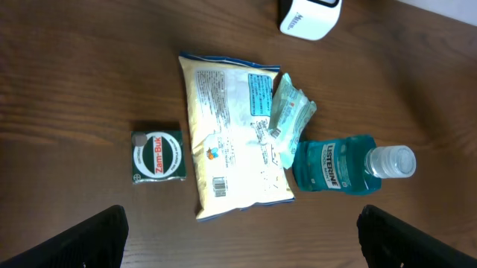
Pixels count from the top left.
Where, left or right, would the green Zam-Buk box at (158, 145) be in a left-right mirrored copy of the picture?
right
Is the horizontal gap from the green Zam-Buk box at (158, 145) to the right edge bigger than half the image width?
yes
